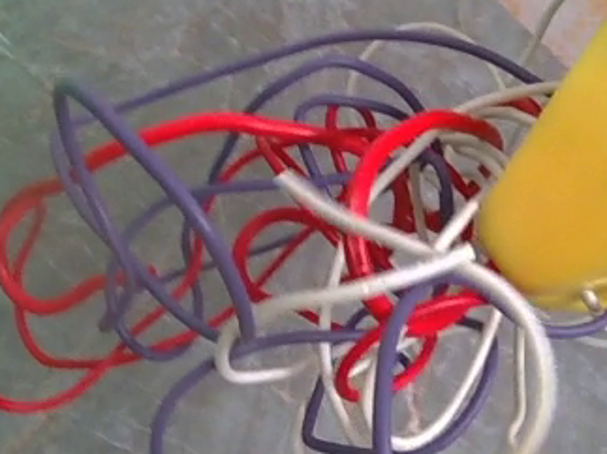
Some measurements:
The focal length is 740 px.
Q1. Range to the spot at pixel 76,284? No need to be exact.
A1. Approximately 21cm.

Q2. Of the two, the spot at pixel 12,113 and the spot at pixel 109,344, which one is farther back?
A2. The farther one is the spot at pixel 12,113.

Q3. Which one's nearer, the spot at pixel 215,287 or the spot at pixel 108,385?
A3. That's the spot at pixel 108,385.

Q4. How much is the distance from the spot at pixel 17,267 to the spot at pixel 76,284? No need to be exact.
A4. 2cm

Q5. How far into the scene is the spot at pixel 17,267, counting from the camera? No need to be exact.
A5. 20cm.

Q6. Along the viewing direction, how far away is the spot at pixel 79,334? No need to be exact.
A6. Depth: 20cm.

